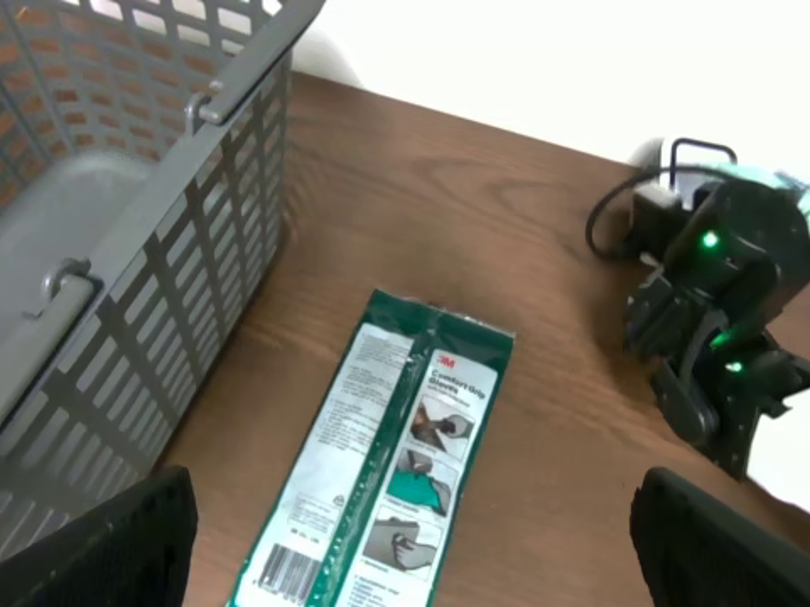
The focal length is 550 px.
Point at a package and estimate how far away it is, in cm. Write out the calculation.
Pixel: (356, 533)
Endpoints: (304, 446), (459, 498)
Apparent span = √((459 - 304)² + (498 - 446)²) = 163 px
True span ≈ 13.0 cm
Distance from the camera = focal length · true span / apparent span = 550 · 13.0 / 163 = 43.9 cm
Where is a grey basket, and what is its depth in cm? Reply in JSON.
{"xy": [78, 117], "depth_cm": 49.3}
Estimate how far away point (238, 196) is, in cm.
33.5
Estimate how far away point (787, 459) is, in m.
0.32
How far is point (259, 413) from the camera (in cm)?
45.7
